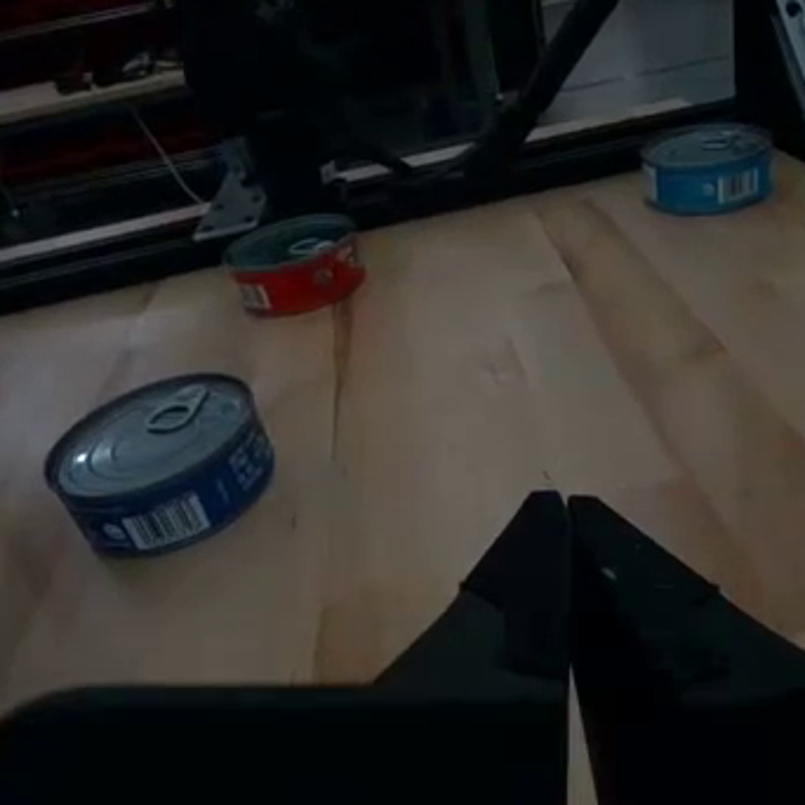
Relative to the blue tin at [161, 464], is steering to the left a move away from or toward it?
toward
Is the blue tin at [161, 464] closer to the image's right edge than to its left edge?
no
